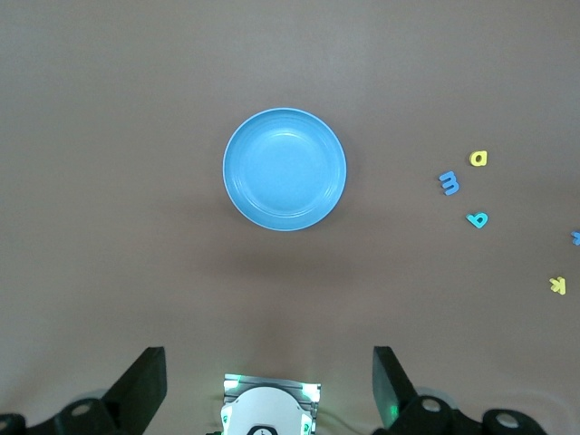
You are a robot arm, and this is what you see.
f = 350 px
- fingertips to the blue plate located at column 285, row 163, forward component along the tool axis only?
A: 19.5 cm
B: 93.2 cm
C: 8.9 cm
D: 42.6 cm
- D
- State the up/down offset of the blue plate from the gripper's pointing line in the gripper frame.
A: 12.1 cm down
B: 12.1 cm up
- B
